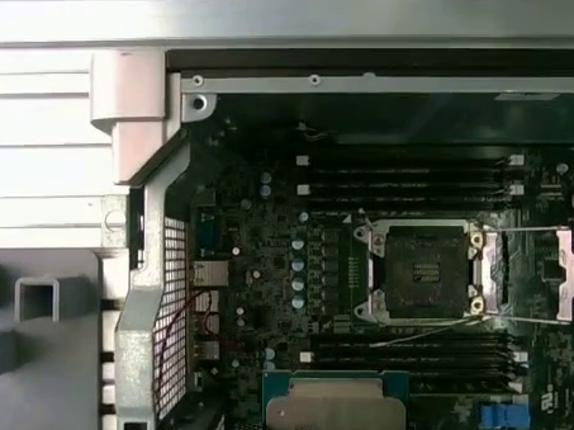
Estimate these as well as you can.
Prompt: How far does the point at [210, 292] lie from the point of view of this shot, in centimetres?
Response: It's about 33.2 cm away.

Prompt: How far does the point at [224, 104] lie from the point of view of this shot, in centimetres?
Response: It's about 23.0 cm away.

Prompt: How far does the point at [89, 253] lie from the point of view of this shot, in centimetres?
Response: It's about 38.2 cm away.

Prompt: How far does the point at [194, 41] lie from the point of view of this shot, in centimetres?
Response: It's about 39.6 cm away.

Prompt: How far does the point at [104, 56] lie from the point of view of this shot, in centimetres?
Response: It's about 22.1 cm away.

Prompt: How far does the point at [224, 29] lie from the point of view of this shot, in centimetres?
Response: It's about 39.6 cm away.

